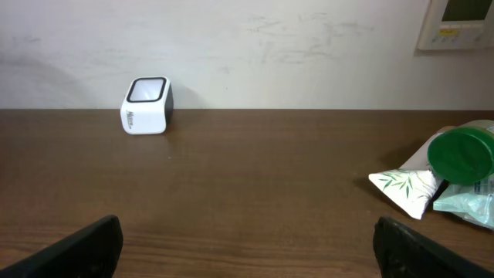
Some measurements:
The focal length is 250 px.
Question: Are the gripper fingertips closer than 150 millimetres to the green lid at (460, 153)? Yes or no?
Answer: no

